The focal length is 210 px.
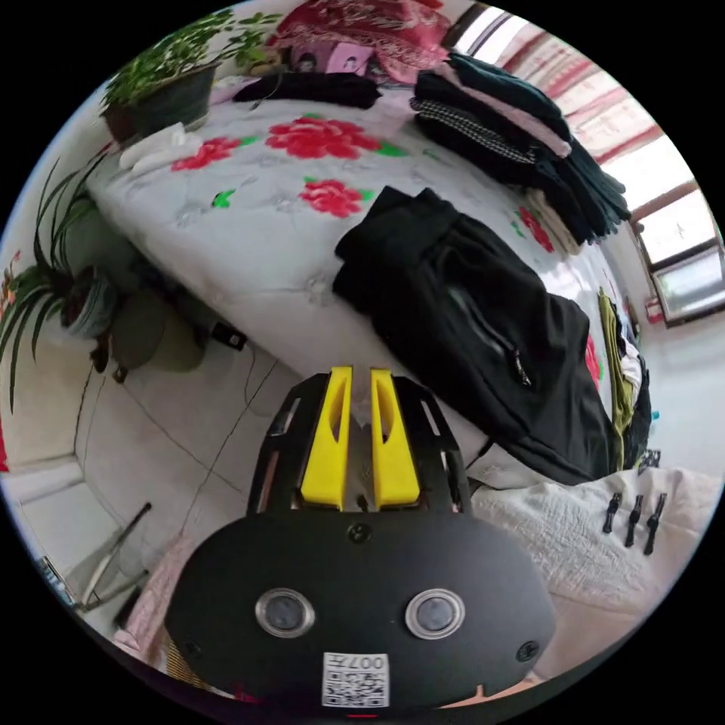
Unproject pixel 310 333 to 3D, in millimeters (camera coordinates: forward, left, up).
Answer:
(186, 50, 31)

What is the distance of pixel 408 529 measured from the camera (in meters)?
0.05

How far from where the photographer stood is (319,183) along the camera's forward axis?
0.681 ft

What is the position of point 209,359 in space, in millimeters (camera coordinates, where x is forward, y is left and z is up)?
(873, 763, 45)

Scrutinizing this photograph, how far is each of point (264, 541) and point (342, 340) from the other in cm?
16.3

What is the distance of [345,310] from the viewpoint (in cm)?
18.5

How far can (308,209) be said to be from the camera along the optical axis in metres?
0.20

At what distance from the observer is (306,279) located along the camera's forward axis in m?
0.18

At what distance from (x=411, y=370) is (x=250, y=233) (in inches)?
8.35

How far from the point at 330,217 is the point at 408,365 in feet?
0.60

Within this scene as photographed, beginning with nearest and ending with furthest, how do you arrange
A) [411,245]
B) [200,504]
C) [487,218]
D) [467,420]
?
[411,245]
[467,420]
[487,218]
[200,504]

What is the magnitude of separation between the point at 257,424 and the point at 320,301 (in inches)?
35.29

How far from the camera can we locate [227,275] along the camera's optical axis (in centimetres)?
17.0

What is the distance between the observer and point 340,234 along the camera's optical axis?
199 millimetres

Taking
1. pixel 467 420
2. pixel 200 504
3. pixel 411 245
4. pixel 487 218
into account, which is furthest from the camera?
pixel 200 504

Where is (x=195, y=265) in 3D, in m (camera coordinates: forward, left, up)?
(0.167, 0.181, 0.109)

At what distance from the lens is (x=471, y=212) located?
11.10 inches

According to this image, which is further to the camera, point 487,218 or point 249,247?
point 487,218

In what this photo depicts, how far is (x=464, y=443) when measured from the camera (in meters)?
0.21

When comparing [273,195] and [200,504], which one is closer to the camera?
[273,195]

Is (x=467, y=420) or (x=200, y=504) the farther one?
(x=200, y=504)

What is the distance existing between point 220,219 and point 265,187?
0.07 meters

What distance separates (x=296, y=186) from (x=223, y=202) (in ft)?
0.30
